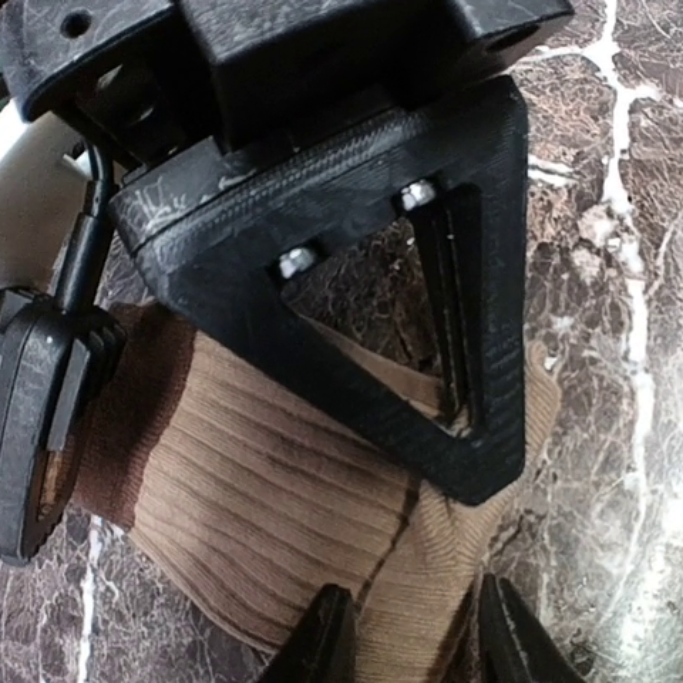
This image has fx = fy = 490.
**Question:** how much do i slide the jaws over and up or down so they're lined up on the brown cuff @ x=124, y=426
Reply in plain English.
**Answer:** Slide 95mm left and 5mm up.

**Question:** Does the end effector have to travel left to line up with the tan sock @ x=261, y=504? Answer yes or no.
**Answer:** Yes

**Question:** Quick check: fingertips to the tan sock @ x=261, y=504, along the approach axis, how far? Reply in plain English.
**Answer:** Approx. 37mm.

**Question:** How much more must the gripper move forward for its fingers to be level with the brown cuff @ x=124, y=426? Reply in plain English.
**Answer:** Looks like 54mm.

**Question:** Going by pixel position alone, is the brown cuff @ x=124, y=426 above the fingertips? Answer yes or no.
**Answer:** Yes.

